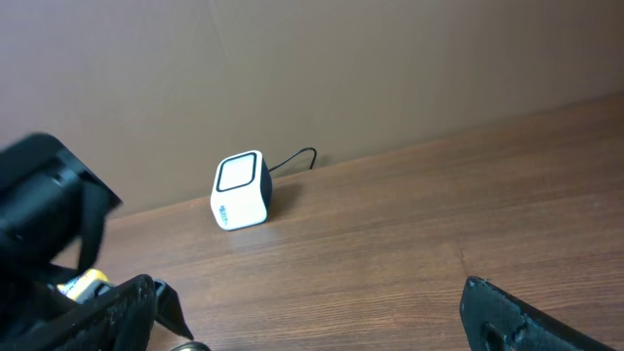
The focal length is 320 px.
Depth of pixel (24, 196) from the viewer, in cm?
17.6 cm.
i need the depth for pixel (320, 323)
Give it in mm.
Close to 310 mm.
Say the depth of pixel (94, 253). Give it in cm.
Roughly 19.8 cm from the viewpoint.
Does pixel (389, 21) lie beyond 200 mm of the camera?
yes
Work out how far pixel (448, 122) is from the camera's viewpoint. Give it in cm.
Its depth is about 59.3 cm.
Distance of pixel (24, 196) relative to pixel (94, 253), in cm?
Best guess: 5.0 cm.
